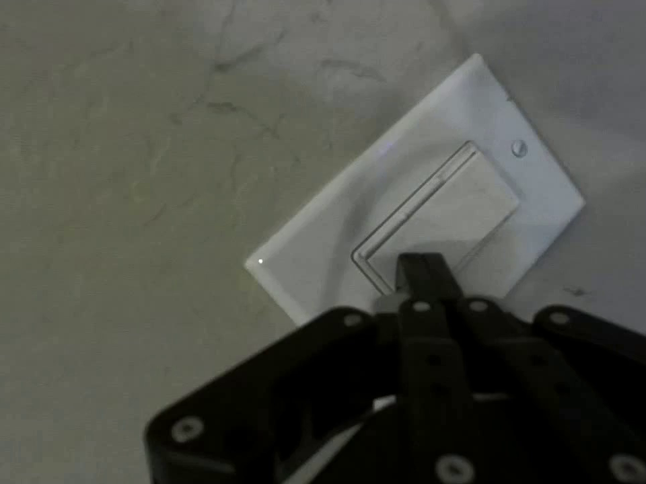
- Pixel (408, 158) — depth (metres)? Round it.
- 0.19 metres
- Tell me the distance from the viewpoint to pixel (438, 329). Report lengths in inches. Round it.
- 4 inches
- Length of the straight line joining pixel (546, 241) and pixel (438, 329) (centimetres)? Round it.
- 12 centimetres
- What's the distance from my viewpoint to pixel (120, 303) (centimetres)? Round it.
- 16 centimetres
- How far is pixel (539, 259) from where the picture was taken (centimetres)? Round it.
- 21 centimetres
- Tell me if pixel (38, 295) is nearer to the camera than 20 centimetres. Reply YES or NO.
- YES
